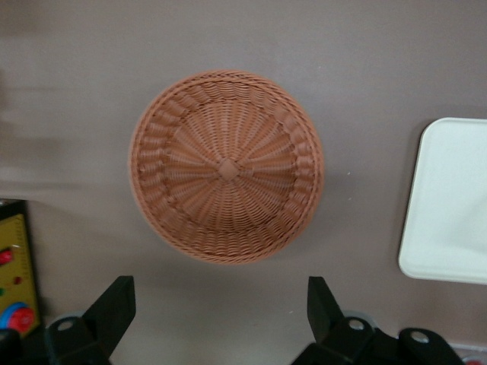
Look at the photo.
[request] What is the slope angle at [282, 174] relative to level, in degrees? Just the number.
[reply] 9
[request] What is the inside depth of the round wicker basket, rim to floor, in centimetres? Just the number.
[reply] 4.8
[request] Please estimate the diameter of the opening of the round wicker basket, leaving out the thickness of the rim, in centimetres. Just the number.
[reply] 27.3
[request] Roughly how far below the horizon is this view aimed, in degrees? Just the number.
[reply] 77
